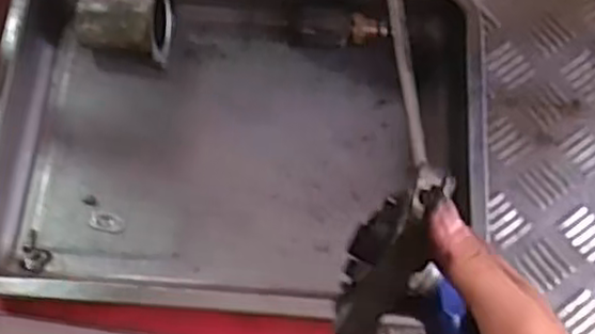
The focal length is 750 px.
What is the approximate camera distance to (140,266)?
1.951 feet

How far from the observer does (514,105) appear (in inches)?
25.76

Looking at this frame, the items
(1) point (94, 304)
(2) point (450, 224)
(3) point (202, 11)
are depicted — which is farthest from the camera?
(3) point (202, 11)

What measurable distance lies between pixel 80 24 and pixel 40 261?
0.195m

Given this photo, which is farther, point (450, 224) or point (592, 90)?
point (592, 90)

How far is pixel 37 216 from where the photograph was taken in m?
0.600

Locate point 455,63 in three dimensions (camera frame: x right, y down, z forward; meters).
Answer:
(0.133, -0.087, 0.636)

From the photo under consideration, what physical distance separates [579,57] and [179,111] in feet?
1.155

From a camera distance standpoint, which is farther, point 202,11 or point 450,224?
point 202,11

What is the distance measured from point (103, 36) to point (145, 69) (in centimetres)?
5.1

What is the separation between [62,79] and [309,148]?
0.222 meters

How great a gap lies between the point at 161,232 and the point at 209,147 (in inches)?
3.16

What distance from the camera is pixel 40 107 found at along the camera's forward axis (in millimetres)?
629

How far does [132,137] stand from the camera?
24.94 inches

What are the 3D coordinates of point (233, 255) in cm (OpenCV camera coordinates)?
(-5.1, 7.0, 59.5)

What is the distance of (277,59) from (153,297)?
22.4cm

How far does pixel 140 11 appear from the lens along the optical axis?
2.009ft

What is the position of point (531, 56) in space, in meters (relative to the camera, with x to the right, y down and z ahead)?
(0.206, -0.098, 0.669)

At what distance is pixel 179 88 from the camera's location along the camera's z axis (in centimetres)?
64.7

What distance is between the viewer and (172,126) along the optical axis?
2.087 feet

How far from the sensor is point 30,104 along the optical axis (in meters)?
0.623

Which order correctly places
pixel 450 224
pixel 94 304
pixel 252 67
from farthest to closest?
pixel 252 67 → pixel 94 304 → pixel 450 224

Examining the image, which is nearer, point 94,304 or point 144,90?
point 94,304
